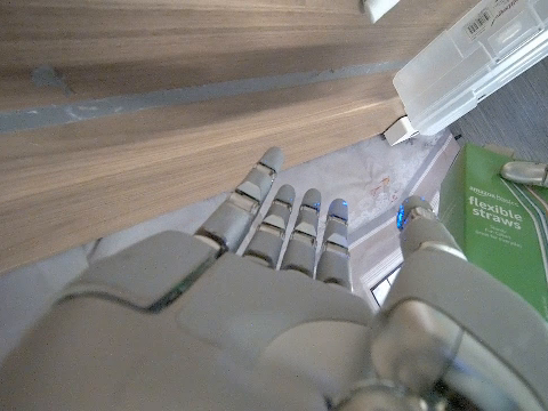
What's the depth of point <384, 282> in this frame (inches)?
20.7 in

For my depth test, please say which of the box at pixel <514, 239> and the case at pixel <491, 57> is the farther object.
The case

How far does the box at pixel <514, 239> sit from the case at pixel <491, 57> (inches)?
10.9 in

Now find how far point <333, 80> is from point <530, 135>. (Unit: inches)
67.1 in

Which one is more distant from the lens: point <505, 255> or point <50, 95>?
Point <50, 95>

